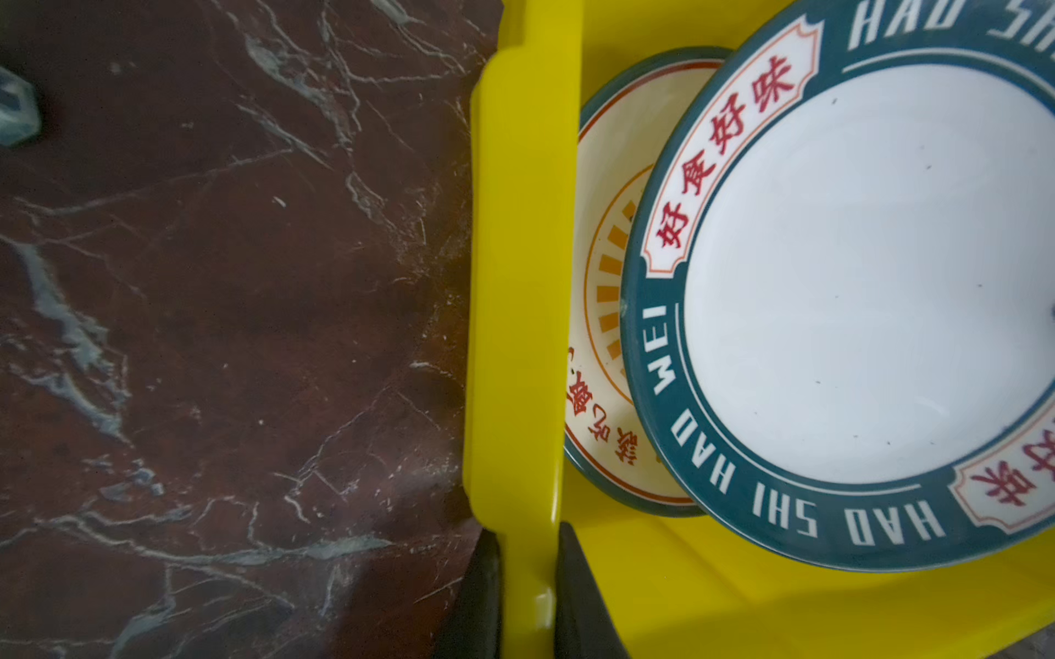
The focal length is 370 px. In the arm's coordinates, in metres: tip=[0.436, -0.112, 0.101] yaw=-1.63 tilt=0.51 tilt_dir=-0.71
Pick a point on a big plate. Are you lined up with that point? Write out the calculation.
Big plate: at (856, 274)
Where the gripper would land: (524, 542)
Error right in the picture ≈ 0.136 m
Error up in the picture ≈ 0.067 m
Picture right, in the arm's axes = (cos(yaw), sin(yaw)) = (cos(-1.63), sin(-1.63)) = (-0.059, -0.998)
Picture up, in the arm's axes = (-sin(yaw), cos(yaw)) = (0.998, -0.059)
Move = error right × picture right + error up × picture up = 0.136 × (-0.059, -0.998) + 0.067 × (0.998, -0.059) = (0.059, -0.140) m
New position = tip + move = (0.436, -0.112) + (0.059, -0.140) = (0.495, -0.252) m
Distance to move = √(0.059² + (-0.140)²) = 0.152 m
Lined up (within 0.02 m)? 0.152 ≥ 0.02, so no
